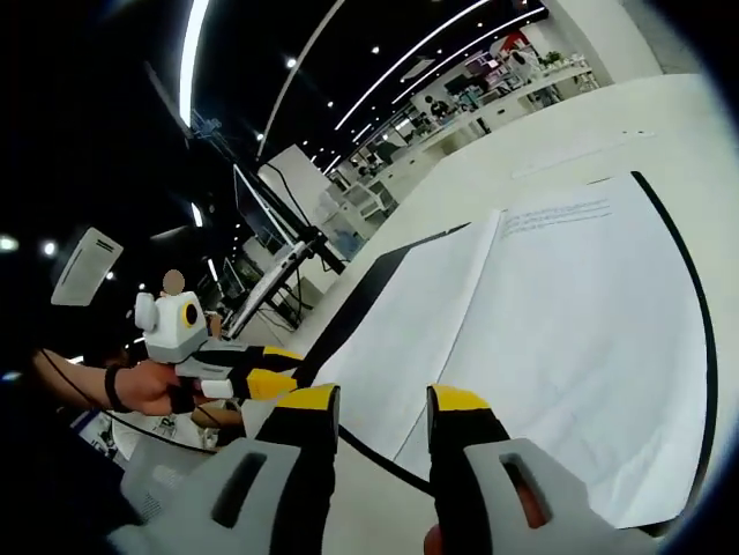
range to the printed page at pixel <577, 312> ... 11.7 centimetres.
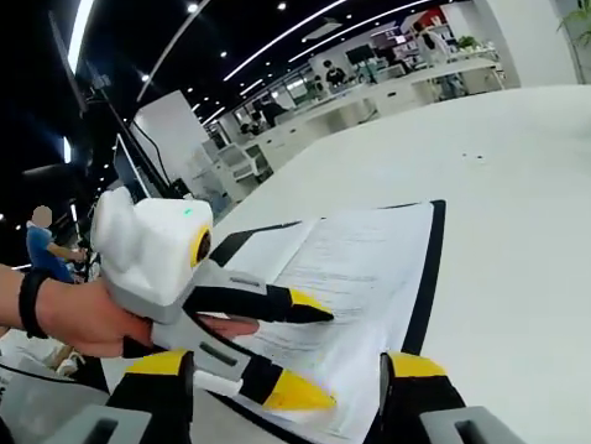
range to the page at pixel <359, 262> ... 28.6 centimetres.
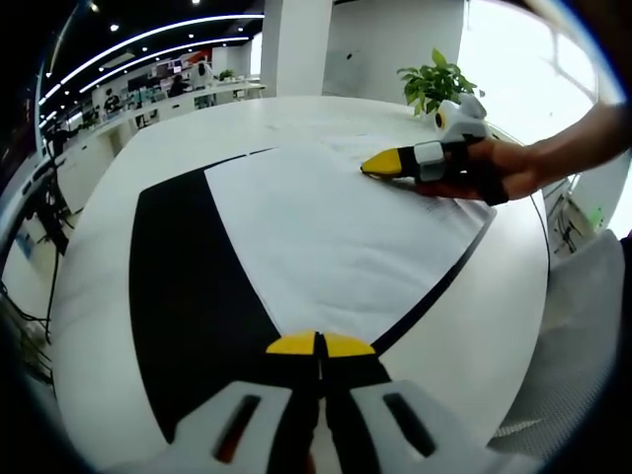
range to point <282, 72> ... 202.3 centimetres.
